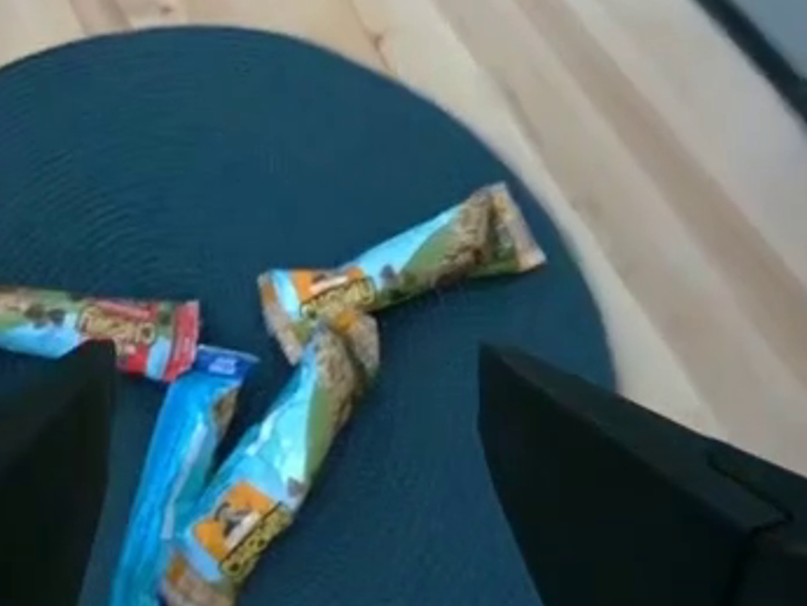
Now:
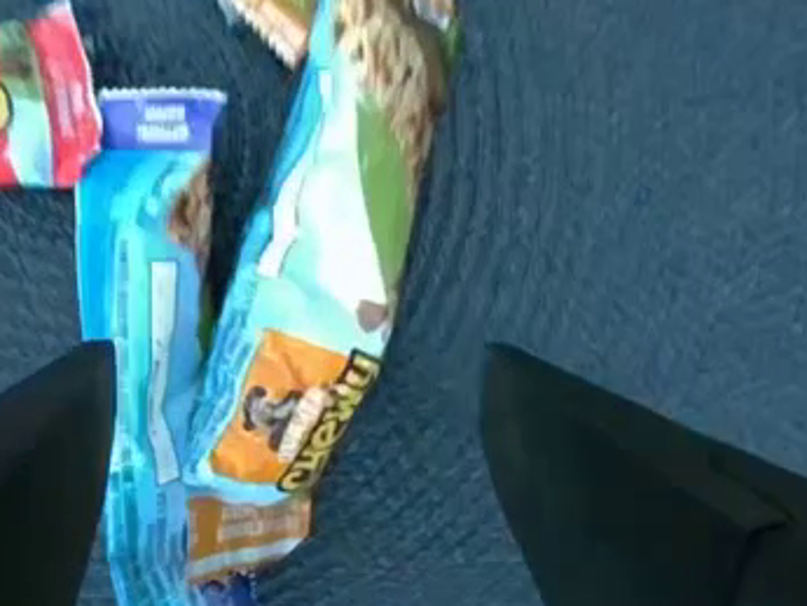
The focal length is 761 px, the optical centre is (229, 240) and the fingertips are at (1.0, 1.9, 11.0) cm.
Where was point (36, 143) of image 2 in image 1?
[160, 357]
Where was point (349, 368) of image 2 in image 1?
[275, 510]
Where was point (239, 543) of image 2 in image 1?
[188, 596]
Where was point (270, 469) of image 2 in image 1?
[219, 548]
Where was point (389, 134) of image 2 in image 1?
[326, 402]
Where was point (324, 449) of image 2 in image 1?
[250, 552]
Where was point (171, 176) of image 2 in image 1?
[220, 388]
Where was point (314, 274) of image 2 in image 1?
[272, 459]
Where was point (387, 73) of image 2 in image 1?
[332, 374]
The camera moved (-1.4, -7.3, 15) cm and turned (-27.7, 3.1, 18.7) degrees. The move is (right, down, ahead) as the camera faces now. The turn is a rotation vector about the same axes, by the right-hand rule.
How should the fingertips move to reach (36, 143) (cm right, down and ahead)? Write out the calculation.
Match in image 1: (160, 357)
Lens distortion: small
Corrected for the turn = (160, 357) rotated by (27.7, -3.1, -18.7) degrees = (96, 10)
Shift in y = 10 - 143 = -133 px
Pixels from centre = 10 - 240 = -230 px
Depth = (focal length * move down - pixels from centre * move ahead) / shift = (761 * (-7.3) - (-230) * 15) / (-133) = (-5555.3 - (-3450)) / (-133) = -2105.3 / (-133) = 15.8 cm
Right of the camera = (x - centre x) * depth / focal length = (36 - 229) * 15.8 / 761 = -4.0 cm
Down from the camera = (y - centre y) * depth / focal length = (143 - 240) * 15.8 / 761 = -2.0 cm
From the fingertips = (right, down, depth) - fingertips = (-4.0, -2.0, 15.8) - (1.0, 1.9, 11.0) = (-5.0, -3.9, 4.8) cm
Between the fingers? no
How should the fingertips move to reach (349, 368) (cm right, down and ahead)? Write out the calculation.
Match in image 1: (275, 510)
Lens distortion: small
Corrected for the turn = (275, 510) rotated by (27.7, -3.1, -18.7) degrees = (254, 116)
Shift in y = 116 - 368 = -252 px
Pixels from centre = 116 - 240 = -124 px
Depth = (focal length * move down - pixels from centre * move ahead) / shift = (761 * (-7.3) - (-124) * 15) / (-252) = (-5555.3 - (-1860)) / (-252) = -3695.3 / (-252) = 14.7 cm
Right of the camera = (x - centre x) * depth / focal length = (349 - 229) * 14.7 / 761 = 2.3 cm
Down from the camera = (y - centre y) * depth / focal length = (368 - 240) * 14.7 / 761 = 2.5 cm
From the fingertips = (right, down, depth) - fingertips = (2.3, 2.5, 14.7) - (1.0, 1.9, 11.0) = (1.3, 0.6, 3.7) cm
Between the fingers? no
